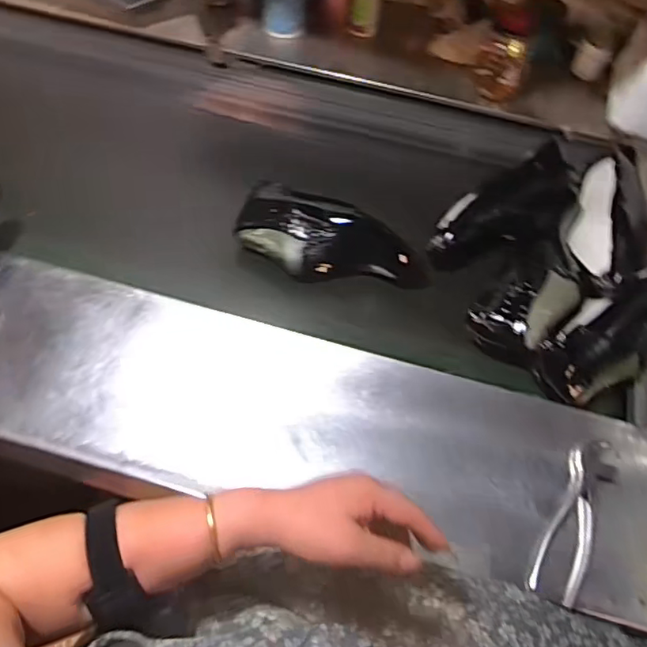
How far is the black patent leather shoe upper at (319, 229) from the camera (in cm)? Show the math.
Edge pixels: (236, 221), (426, 273)
True size parallel to the image plane ≈ 26.9 cm
Apparent size = √((426 - 236)² + (273 - 221)²) = 197 px
Focal length ≈ 590 px
Distance from the camera = focal length · true size / apparent size = 590 · 26.9 / 197 = 80.6 cm
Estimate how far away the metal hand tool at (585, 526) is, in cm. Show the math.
Edge pixels: (584, 443), (534, 592)
True size parallel to the image plane ≈ 17.6 cm
Apparent size = √((584 - 534)² + (592 - 443)²) = 157 px
Distance from the camera = focal length · true size / apparent size = 590 · 17.6 / 157 = 66.1 cm
